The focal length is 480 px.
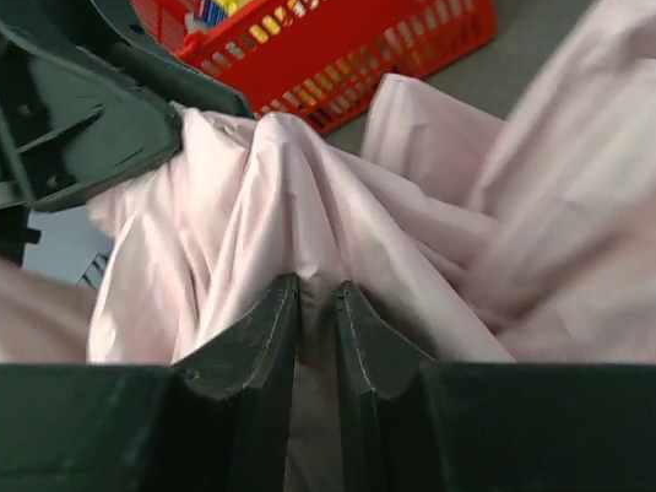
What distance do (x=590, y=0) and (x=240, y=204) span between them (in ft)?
1.835

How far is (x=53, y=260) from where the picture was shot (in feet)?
2.628

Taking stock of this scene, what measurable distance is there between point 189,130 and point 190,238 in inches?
1.33

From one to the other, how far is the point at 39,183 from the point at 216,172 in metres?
0.091

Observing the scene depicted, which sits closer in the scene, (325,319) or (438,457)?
(438,457)

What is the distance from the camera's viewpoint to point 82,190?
0.179 m

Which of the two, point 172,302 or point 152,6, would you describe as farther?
point 152,6

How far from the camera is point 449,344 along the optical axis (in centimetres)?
12.6

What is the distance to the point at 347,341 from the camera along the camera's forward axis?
9.5 cm

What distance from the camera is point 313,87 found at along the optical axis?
0.559 meters

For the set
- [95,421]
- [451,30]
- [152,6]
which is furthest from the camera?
[152,6]

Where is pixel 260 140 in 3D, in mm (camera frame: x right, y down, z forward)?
(-19, -30, 135)

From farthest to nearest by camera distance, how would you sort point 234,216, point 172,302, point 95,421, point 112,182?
point 112,182 > point 172,302 > point 234,216 > point 95,421

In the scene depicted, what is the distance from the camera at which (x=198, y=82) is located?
170mm

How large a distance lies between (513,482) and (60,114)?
0.199 m

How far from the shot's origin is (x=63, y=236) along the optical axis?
2.592ft

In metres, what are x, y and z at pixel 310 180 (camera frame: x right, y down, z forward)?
(-0.005, -0.019, 0.141)

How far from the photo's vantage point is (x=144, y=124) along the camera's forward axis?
0.499 feet

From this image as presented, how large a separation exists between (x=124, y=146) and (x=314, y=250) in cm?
7.8

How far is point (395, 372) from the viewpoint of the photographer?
7.8 centimetres

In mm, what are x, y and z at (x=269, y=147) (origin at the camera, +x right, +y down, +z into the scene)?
(-16, -27, 132)

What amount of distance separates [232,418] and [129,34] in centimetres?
19.3

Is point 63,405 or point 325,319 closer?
point 63,405
